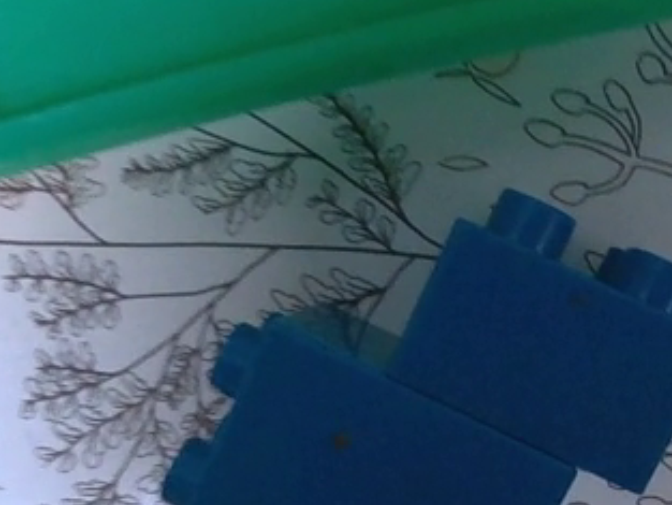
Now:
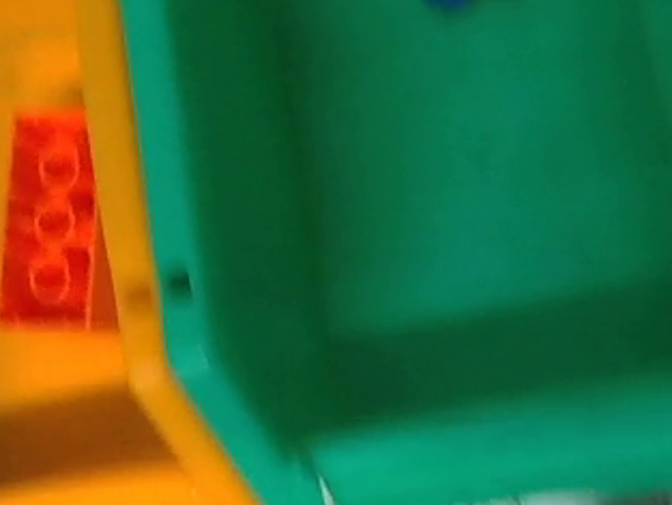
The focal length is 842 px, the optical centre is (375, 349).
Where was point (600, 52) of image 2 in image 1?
out of view
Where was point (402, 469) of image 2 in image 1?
out of view
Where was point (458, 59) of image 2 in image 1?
out of view
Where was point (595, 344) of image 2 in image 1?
out of view
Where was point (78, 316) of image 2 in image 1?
out of view
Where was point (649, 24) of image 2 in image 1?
out of view
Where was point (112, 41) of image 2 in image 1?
out of view
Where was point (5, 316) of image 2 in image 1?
out of view
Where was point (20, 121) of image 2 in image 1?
out of view
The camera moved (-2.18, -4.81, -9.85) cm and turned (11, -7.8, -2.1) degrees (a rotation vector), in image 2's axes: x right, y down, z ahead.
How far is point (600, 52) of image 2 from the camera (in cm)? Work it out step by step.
In image 1: out of view, so can't triangulate
Depth ≈ 22.1 cm
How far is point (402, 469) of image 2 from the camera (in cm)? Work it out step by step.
In image 1: out of view, so can't triangulate
Depth ≈ 18.6 cm
